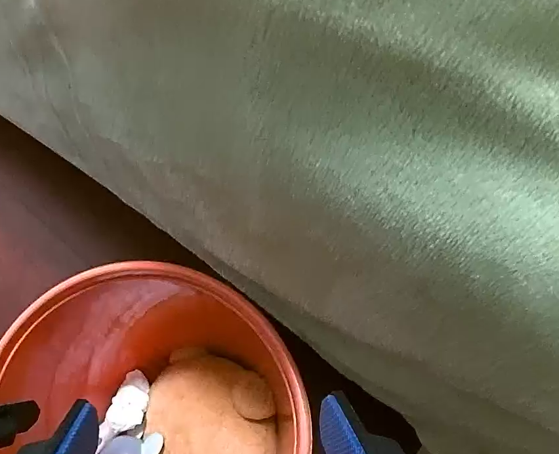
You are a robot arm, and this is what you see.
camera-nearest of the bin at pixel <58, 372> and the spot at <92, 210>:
bin at pixel <58, 372>
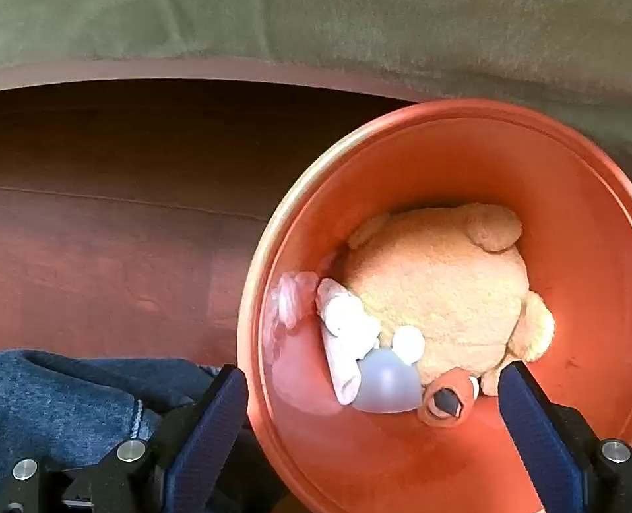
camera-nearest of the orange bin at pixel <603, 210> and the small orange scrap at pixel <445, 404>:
orange bin
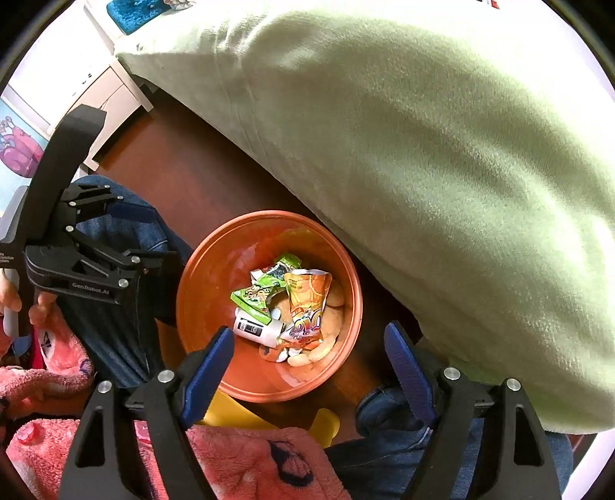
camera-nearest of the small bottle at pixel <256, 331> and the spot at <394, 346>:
spot at <394, 346>
